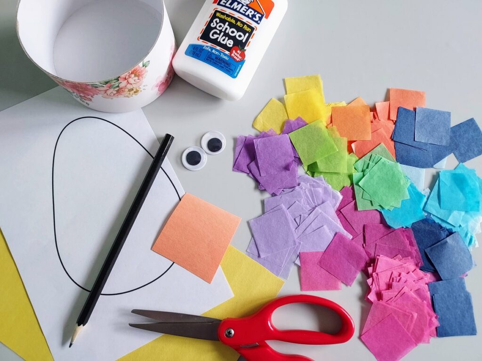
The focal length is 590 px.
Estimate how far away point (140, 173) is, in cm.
44.8
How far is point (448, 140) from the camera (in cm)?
44.9
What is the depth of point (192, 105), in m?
0.45
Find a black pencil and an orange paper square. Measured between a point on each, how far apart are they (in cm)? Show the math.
Black pencil: at (122, 236), depth ≈ 43.0 cm
Orange paper square: at (196, 236), depth ≈ 44.3 cm
Gap across the image ≈ 5.3 cm
Depth gap = 44.3 - 43.0 = 1.3 cm
Distance = √(gap across the image² + depth gap²) = √(5.3² + 1.3²) = 5.5 cm
